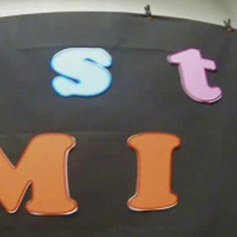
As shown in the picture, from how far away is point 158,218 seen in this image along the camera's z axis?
79.1cm

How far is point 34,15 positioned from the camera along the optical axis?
37.39 inches

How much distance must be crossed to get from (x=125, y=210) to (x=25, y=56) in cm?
69.7

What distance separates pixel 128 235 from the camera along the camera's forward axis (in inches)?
29.97

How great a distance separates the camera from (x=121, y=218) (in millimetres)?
774

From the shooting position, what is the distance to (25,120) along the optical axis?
2.685 ft

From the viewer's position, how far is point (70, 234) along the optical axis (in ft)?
2.41

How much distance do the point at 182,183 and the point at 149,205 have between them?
0.459 ft

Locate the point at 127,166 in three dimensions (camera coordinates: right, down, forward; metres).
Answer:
(0.032, 0.173, 0.823)

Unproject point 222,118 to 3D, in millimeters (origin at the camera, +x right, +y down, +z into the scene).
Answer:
(382, -19, 928)

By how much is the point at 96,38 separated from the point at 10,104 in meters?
0.42

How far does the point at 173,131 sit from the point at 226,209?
367mm

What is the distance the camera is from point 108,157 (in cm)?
82.2

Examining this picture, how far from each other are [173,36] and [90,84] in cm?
41.6

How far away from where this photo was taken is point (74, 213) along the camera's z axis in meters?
0.76

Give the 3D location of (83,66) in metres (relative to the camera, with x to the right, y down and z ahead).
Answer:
(-0.116, -0.214, 0.909)

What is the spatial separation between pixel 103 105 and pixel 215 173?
0.47 metres

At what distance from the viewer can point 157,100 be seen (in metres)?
0.91
